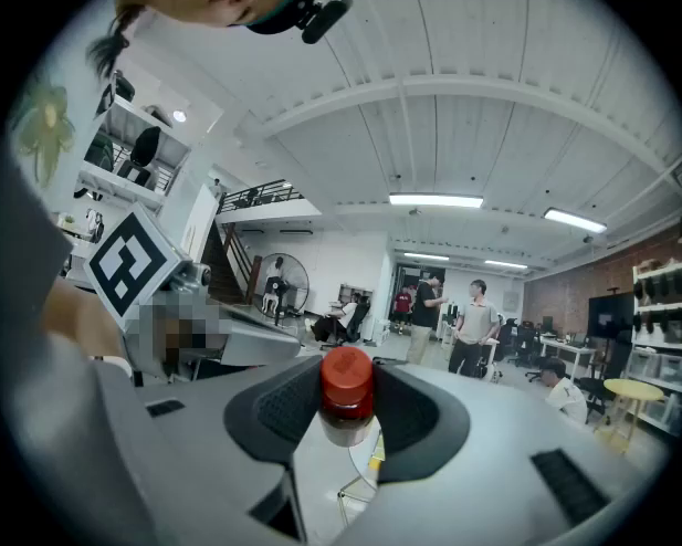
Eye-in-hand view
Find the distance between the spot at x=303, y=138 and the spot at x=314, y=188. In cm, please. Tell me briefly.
approx 104 cm

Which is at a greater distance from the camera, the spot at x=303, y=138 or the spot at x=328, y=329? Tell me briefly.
The spot at x=328, y=329, by depth.

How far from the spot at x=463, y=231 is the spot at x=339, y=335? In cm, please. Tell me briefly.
Looks like 339 cm.

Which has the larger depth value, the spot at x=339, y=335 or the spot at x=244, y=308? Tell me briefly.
The more distant is the spot at x=244, y=308.

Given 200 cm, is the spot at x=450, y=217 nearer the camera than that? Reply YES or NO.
NO

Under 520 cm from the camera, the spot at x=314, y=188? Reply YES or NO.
YES

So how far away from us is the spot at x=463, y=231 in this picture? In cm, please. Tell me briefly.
I'd estimate 310 cm.

